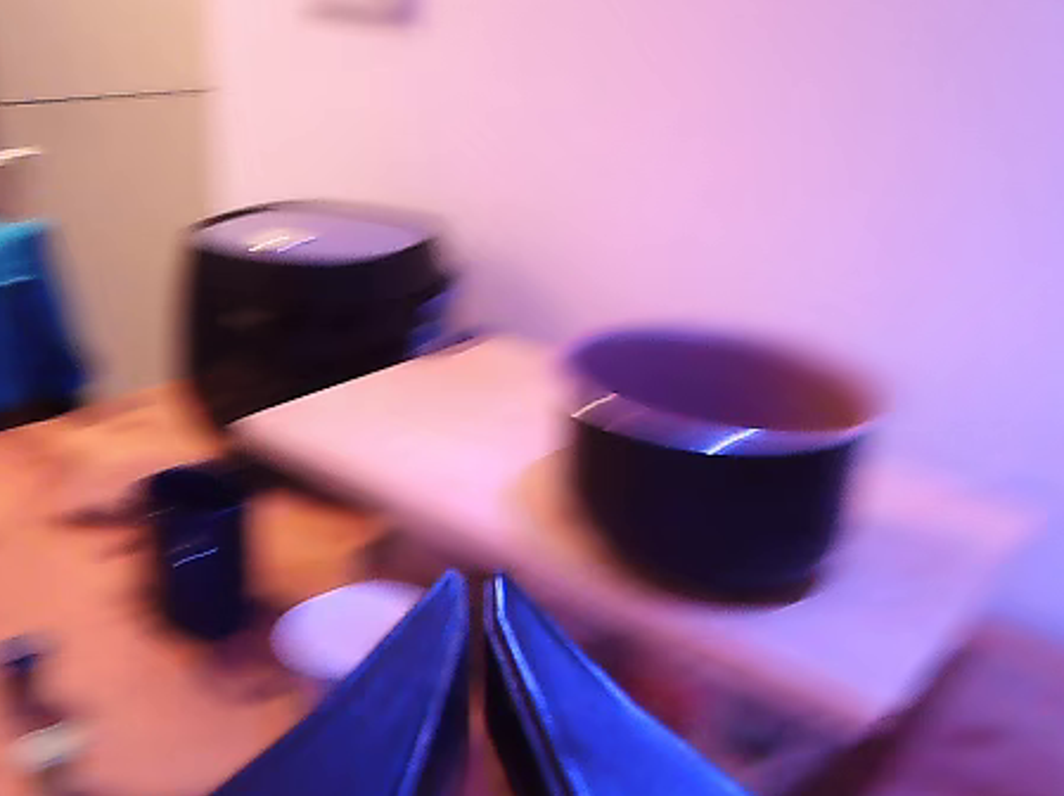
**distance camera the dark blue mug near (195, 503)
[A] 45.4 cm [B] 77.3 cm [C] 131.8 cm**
[B]

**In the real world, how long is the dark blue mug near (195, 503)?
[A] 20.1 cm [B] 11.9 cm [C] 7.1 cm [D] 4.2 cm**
[B]

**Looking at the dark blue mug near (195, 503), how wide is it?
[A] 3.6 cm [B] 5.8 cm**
[B]

